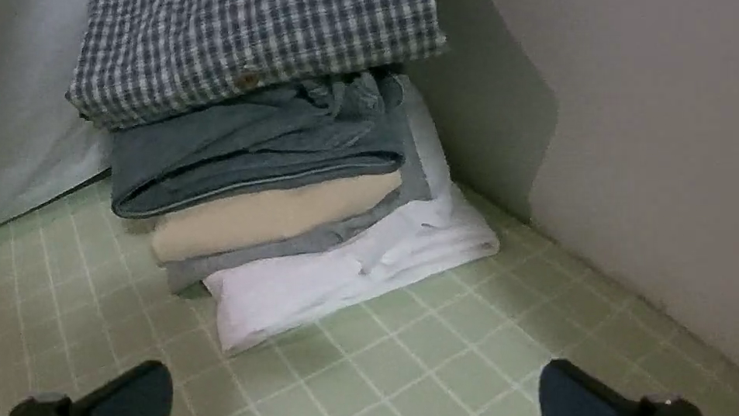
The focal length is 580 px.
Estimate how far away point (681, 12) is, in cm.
27.9
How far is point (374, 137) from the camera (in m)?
0.388
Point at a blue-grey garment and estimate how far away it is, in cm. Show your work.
Position in the image: (315, 130)
Endpoints: (112, 170), (394, 117)
Span in the image = √((394 - 112)² + (170 - 117)²) = 287 px
Actual span ≈ 20.2 cm
Distance = focal length × actual span / span in the image = 580 × 20.2 / 287 = 40.8 cm
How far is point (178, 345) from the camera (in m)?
0.420
